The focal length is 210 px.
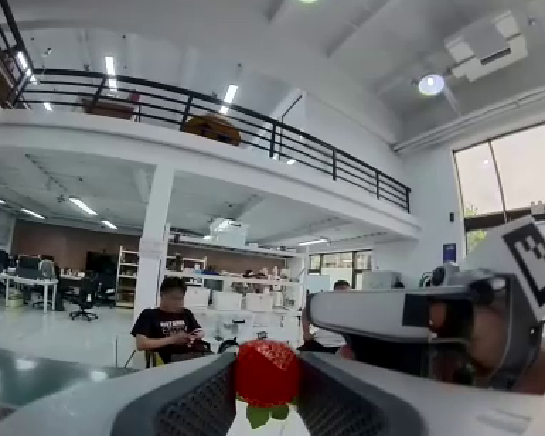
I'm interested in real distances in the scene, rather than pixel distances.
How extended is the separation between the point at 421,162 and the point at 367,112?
1939 millimetres

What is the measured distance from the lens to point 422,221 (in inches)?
185.27

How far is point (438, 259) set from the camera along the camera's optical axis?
4.105 metres

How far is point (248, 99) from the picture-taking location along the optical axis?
18.073 ft

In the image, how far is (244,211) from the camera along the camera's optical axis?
415.1 centimetres

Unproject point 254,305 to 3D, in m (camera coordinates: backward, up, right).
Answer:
(-2.611, -1.128, -0.242)

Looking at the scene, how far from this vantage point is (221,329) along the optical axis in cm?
261.2

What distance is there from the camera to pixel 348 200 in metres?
3.589

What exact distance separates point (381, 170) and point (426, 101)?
234.8 cm

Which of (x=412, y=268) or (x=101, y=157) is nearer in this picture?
(x=101, y=157)

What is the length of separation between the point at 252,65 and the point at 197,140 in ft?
7.694

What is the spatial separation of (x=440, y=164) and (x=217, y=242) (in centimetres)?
553.9

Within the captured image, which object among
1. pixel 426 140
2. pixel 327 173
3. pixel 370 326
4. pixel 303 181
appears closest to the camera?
pixel 370 326

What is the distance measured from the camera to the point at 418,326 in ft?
0.323

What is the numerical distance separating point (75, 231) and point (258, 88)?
21.415ft

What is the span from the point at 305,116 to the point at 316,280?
4779 mm

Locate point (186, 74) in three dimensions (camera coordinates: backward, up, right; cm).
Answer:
(-474.6, 363.6, -210.3)

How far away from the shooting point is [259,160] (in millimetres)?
2840

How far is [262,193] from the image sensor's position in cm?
298.4

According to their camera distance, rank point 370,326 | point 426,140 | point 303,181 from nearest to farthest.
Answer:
point 370,326 → point 303,181 → point 426,140

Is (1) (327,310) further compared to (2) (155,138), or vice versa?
(2) (155,138)

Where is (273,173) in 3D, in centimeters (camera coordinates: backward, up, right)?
(-295.2, 61.6, 1.9)

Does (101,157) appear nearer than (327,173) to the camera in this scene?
Yes
